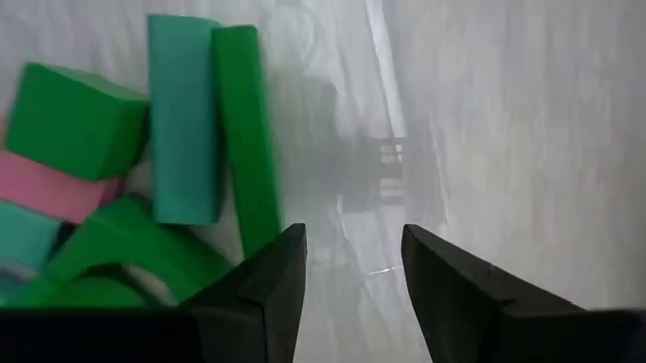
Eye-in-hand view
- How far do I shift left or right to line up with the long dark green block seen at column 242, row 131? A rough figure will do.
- The left/right displacement of the long dark green block seen at column 242, row 131 relative to the tool tip is 4 cm to the left.
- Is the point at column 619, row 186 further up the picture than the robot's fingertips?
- Yes.
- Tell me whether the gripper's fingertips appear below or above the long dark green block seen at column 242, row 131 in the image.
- In the image, the gripper's fingertips are below the long dark green block seen at column 242, row 131.
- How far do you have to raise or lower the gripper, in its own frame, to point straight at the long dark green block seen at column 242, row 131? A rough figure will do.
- The up/down offset of the long dark green block seen at column 242, row 131 from the tool axis, in gripper coordinates, is 3 cm up.
